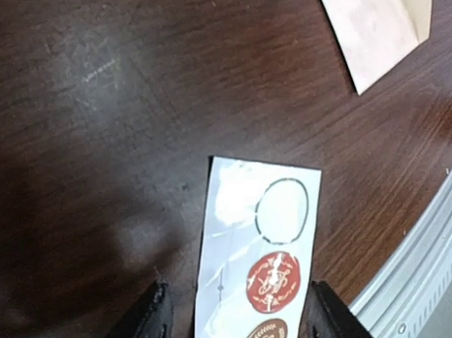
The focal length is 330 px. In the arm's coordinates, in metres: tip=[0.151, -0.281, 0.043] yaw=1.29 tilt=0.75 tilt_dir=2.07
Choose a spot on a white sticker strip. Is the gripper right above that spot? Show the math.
White sticker strip: pixel (257, 263)
Where the gripper would land: (187, 262)
Gap right in the picture ≈ 0.034 m
Gap up in the picture ≈ -0.006 m
Picture right, in the arm's axes = (cos(yaw), sin(yaw)) = (cos(1.29), sin(1.29)) = (0.277, 0.961)
Picture up, in the arm's axes = (-sin(yaw), cos(yaw)) = (-0.961, 0.277)
Move = gap right × picture right + gap up × picture up = 0.034 × (0.277, 0.961) + (-0.006) × (-0.961, 0.277) = (0.015, 0.031) m
New position = tip + move = (0.151, -0.281) + (0.015, 0.031) = (0.166, -0.250) m
Length of the move = √(0.015² + 0.031²) = 0.034 m
Lined up (within 0.02 m)? 0.034 ≥ 0.02, so no
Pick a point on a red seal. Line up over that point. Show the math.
Red seal: pixel (274, 281)
Where the gripper would land: (187, 262)
Gap right in the picture ≈ 0.045 m
Gap up in the picture ≈ -0.017 m
Picture right, in the arm's axes = (cos(yaw), sin(yaw)) = (cos(1.29), sin(1.29)) = (0.277, 0.961)
Picture up, in the arm's axes = (-sin(yaw), cos(yaw)) = (-0.961, 0.277)
Move = gap right × picture right + gap up × picture up = 0.045 × (0.277, 0.961) + (-0.017) × (-0.961, 0.277) = (0.029, 0.039) m
New position = tip + move = (0.151, -0.281) + (0.029, 0.039) = (0.180, -0.242) m
Length of the move = √(0.029² + 0.039²) = 0.049 m
Lined up before moving (within 0.02 m)? 0.049 ≥ 0.02, so no
